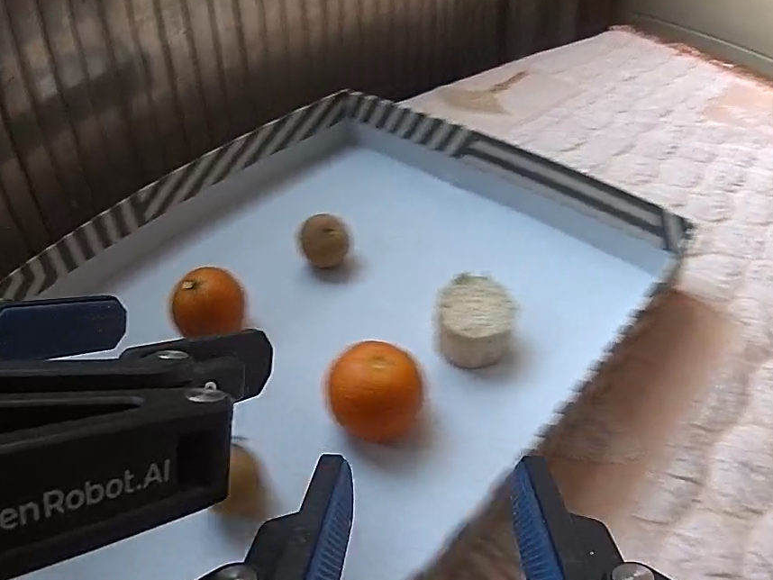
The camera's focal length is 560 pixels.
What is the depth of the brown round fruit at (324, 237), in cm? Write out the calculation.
True span: about 2.5 cm
Endpoints: (324, 213), (324, 268)
Span in pixels = 268 - 213 = 55 px
Depth = focal length * true span / span in pixels = 560 * 2.5 / 55 = 25.5 cm
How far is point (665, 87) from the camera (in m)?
0.434
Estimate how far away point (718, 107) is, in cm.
41.2
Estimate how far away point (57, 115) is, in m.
0.300
